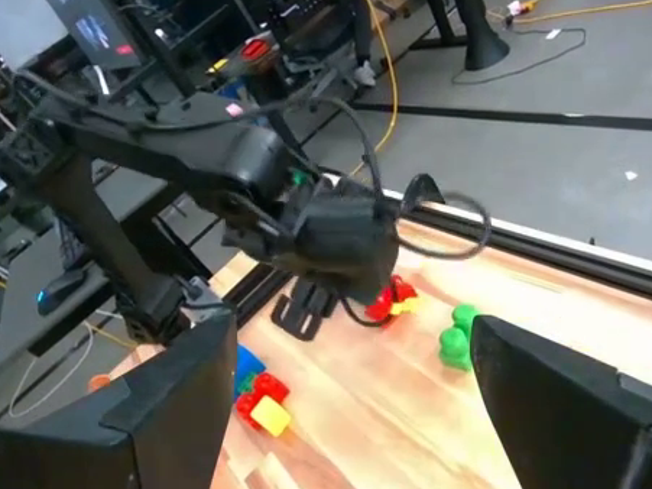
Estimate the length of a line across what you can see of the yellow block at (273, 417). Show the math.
Physical size: about 4.2 cm
Endpoints: (257, 403), (284, 427)
Apparent size = sqrt((284 - 257)^2 + (427 - 403)^2) = 36 px
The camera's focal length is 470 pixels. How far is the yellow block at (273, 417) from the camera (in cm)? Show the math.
Distance = focal length * physical size / apparent size = 470 * 4.2 / 36 = 54.8 cm
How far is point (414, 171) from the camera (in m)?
2.49
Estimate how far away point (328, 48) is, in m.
3.39
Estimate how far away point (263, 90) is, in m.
2.70
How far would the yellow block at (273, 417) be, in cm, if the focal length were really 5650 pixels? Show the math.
Distance = focal length * physical size / apparent size = 5650 * 4.2 / 36 = 659.2 cm
